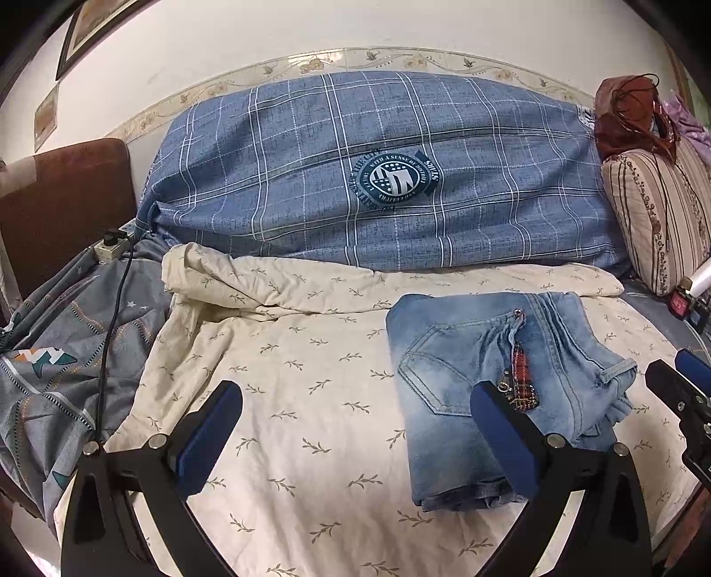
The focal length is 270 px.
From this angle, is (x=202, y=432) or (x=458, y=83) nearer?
(x=202, y=432)

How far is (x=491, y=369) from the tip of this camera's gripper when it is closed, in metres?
0.134

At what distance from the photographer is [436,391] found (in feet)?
0.629

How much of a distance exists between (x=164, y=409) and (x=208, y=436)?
25.4 centimetres

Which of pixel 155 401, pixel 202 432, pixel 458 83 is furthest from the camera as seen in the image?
pixel 458 83

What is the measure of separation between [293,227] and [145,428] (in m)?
0.362

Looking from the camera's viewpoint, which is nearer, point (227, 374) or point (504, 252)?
point (227, 374)

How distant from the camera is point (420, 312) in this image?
27.9 cm

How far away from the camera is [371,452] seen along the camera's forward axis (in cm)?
20.5

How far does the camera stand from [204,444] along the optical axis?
7.0cm

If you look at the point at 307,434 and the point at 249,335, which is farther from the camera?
the point at 249,335

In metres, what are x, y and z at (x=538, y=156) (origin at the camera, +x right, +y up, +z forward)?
(0.388, 0.313, 0.413)

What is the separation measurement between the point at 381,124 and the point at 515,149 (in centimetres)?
28.4

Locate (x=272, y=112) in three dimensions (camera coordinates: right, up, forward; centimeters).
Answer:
(-16.2, 37.9, 41.9)

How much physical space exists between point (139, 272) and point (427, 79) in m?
0.687

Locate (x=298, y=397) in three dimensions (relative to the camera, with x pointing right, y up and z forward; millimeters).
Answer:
(-58, -97, 268)

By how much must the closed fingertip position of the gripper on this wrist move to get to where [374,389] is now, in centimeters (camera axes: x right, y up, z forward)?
(2.0, -5.1, 13.6)

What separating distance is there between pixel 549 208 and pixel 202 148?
2.305 ft

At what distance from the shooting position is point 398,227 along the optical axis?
452 millimetres

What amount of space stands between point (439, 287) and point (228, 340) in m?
0.330

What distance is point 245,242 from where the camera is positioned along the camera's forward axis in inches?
17.04

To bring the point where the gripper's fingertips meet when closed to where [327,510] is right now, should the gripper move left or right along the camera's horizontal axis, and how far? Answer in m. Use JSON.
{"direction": "left", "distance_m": 0.020}

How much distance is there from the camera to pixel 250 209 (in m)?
0.432

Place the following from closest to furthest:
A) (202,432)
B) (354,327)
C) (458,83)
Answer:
1. (202,432)
2. (354,327)
3. (458,83)

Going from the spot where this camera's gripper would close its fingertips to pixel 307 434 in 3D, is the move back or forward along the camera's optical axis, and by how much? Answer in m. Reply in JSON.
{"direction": "forward", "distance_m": 0.096}

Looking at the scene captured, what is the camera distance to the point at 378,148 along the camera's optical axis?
44.0 centimetres

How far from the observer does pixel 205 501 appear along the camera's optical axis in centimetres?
16.2
